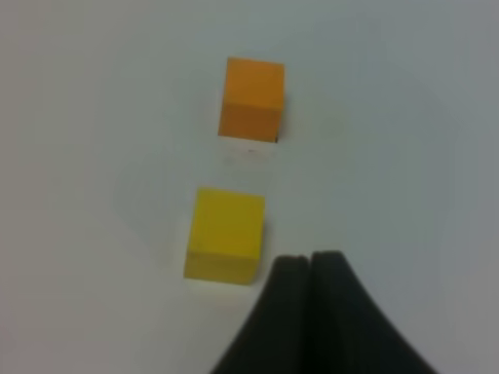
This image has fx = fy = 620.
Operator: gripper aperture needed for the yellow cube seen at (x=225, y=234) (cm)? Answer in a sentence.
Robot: It's about 4.2cm across.
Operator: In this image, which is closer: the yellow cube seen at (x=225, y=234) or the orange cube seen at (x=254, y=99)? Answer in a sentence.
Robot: The yellow cube is in front.
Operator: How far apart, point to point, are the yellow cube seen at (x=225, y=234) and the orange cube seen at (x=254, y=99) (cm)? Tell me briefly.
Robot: ~10.1cm
